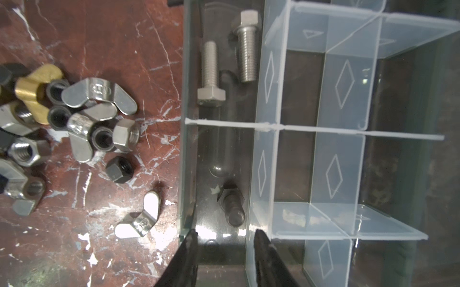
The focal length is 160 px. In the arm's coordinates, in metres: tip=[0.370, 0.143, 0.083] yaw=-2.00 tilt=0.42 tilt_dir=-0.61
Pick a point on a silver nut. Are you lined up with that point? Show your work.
Silver nut: pixel (125, 139)
Where the gripper would land: (221, 197)
Gap right in the picture ≈ -0.081 m
Gap up in the picture ≈ 0.052 m
Picture right, in the arm's axes = (cos(yaw), sin(yaw)) = (cos(-2.00), sin(-2.00)) = (-0.416, -0.909)
Picture up, in the arm's axes = (-sin(yaw), cos(yaw)) = (0.909, -0.416)
Move = gap right × picture right + gap up × picture up = -0.081 × (-0.416, -0.909) + 0.052 × (0.909, -0.416) = (0.081, 0.052) m
New position = tip + move = (0.370, 0.143) + (0.081, 0.052) = (0.451, 0.195) m
Length of the move = √(0.081² + 0.052²) = 0.096 m
Lined up (within 0.02 m)? 0.096 ≥ 0.02, so no
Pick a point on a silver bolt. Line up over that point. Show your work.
Silver bolt: pixel (246, 23)
Where the gripper would land: (221, 197)
Gap right in the picture ≈ 0.020 m
Gap up in the picture ≈ 0.142 m
Picture right, in the arm's axes = (cos(yaw), sin(yaw)) = (cos(-2.00), sin(-2.00)) = (-0.416, -0.909)
Picture up, in the arm's axes = (-sin(yaw), cos(yaw)) = (0.909, -0.416)
Move = gap right × picture right + gap up × picture up = 0.020 × (-0.416, -0.909) + 0.142 × (0.909, -0.416) = (0.121, -0.077) m
New position = tip + move = (0.370, 0.143) + (0.121, -0.077) = (0.491, 0.066) m
Length of the move = √(0.121² + (-0.077)²) = 0.143 m
Already lined up (within 0.02 m)? 0.143 ≥ 0.02, so no
